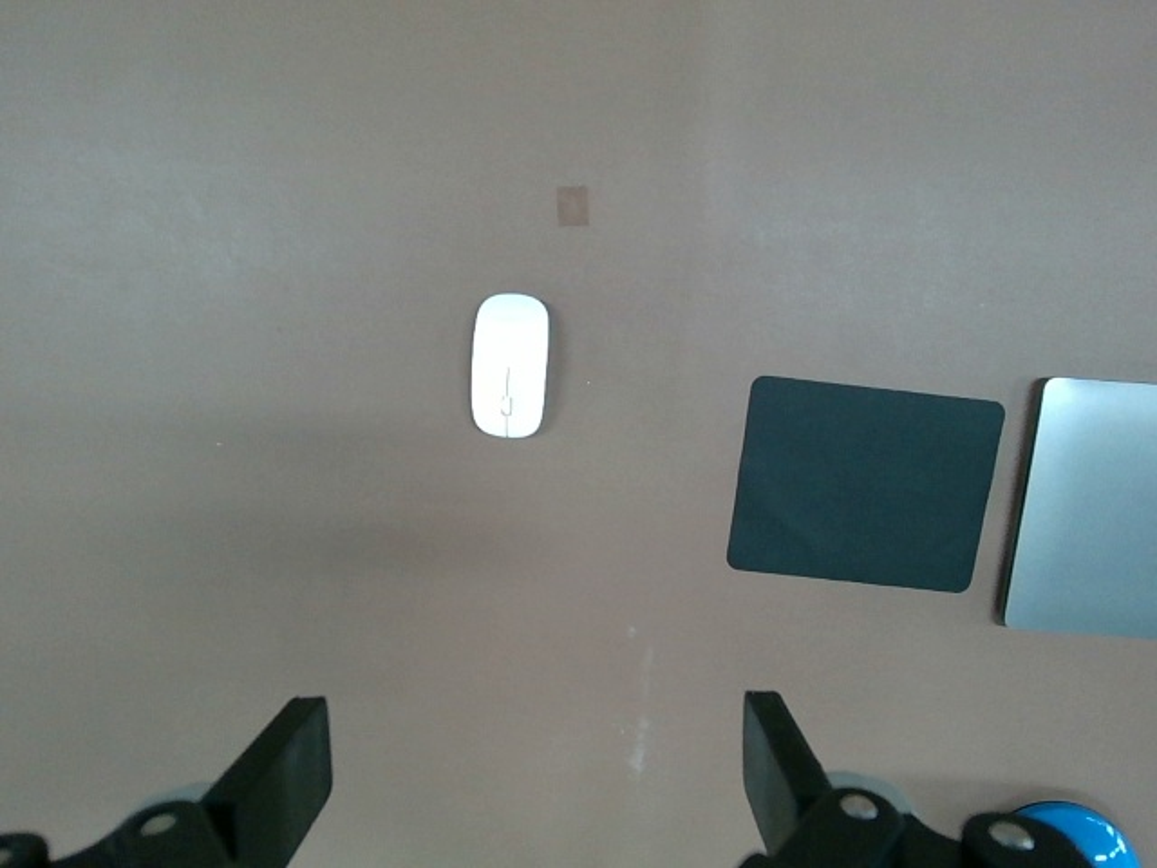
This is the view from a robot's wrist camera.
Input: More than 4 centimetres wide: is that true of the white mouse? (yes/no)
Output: Yes
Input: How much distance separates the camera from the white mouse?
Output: About 54.9 centimetres
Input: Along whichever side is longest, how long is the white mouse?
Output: About 11.3 centimetres
